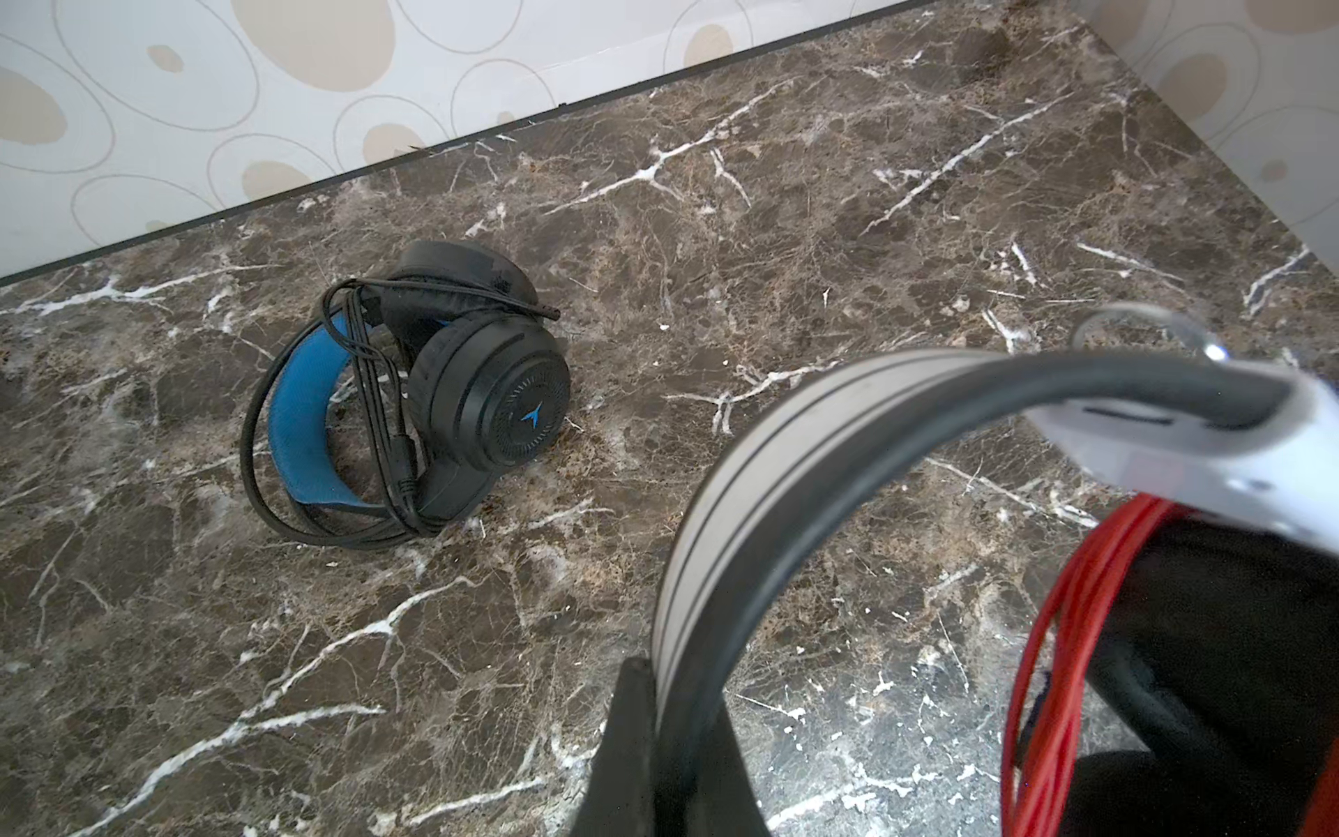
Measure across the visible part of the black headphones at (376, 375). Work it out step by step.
True span ≈ 16.1 cm
Edges: (318, 306), (481, 499)
Span in pixels = √((481 − 318)² + (499 − 306)²) = 253 px
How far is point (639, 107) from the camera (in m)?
0.456
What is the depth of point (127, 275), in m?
0.400
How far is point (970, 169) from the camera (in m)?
0.428
